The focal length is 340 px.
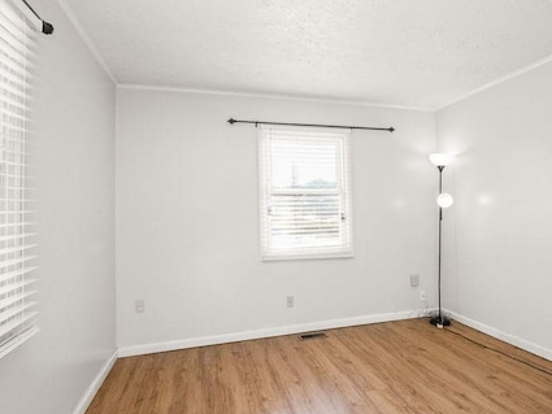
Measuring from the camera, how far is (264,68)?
9.82 feet

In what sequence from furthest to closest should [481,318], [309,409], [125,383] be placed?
1. [481,318]
2. [125,383]
3. [309,409]

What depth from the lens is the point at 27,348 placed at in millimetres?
1675

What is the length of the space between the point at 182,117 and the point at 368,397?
2924 mm

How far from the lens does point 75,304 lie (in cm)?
226

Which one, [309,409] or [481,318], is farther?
[481,318]

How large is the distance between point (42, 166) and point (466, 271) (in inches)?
148

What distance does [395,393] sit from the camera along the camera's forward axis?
2.26m

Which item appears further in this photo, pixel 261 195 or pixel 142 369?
pixel 261 195

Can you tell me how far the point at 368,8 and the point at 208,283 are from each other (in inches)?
105

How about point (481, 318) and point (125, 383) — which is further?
point (481, 318)

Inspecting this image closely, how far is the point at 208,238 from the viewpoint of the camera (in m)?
3.46

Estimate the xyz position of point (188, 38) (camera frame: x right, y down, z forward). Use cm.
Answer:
(-58, -117, 255)

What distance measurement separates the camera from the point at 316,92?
3.56m

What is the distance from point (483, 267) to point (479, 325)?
0.61 metres

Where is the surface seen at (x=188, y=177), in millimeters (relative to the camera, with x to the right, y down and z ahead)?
(-812, -280, 3452)

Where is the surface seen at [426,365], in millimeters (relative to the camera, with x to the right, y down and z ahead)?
(1263, 1322, 2647)

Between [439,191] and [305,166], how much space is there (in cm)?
168

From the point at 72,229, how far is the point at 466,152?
11.9 feet

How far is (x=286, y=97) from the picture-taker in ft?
12.1

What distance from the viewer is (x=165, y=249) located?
3378 mm

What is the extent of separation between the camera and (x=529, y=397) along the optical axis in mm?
2064

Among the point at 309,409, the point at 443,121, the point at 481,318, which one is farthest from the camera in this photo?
the point at 443,121
